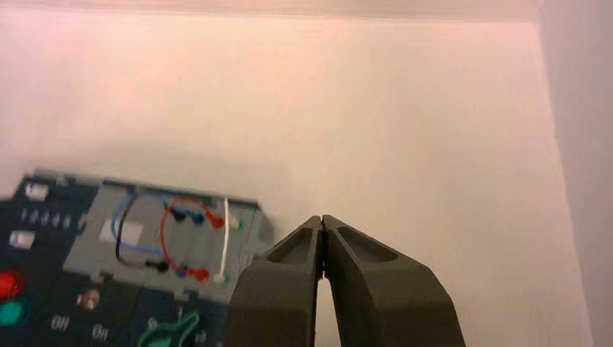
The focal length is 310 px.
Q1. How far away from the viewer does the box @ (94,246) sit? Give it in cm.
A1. 33.7cm.

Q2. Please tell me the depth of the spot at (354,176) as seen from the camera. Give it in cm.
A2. 44.2cm.

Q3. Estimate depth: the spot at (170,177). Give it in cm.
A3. 46.9cm.

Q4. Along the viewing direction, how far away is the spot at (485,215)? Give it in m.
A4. 0.402m.

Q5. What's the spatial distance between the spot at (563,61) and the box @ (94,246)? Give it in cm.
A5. 67.8cm.

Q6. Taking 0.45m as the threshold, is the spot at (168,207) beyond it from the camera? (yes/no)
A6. No.

